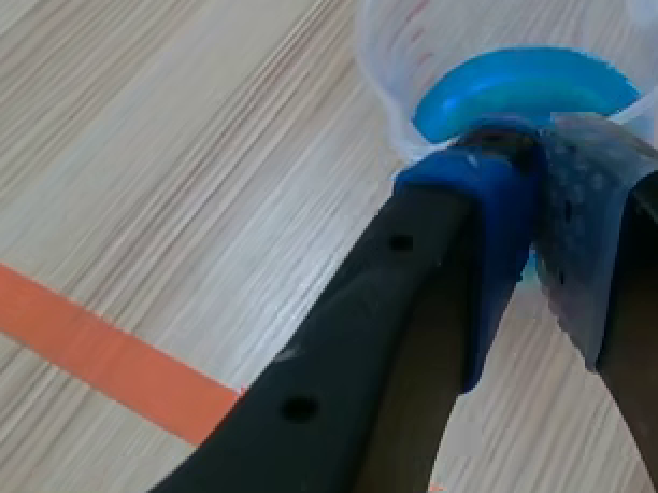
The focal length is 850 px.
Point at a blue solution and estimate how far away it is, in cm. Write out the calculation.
Pixel: (536, 82)
Opposite edges: (419, 103), (621, 71)
Apparent size = sqrt((621 - 419)**2 + (103 - 71)**2) = 205 px
Actual size ~ 6.9 cm
Depth = focal length * actual size / apparent size = 850 * 6.9 / 205 = 28.6 cm
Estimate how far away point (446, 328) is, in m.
0.091
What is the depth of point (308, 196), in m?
0.309
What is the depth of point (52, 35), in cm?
38.2
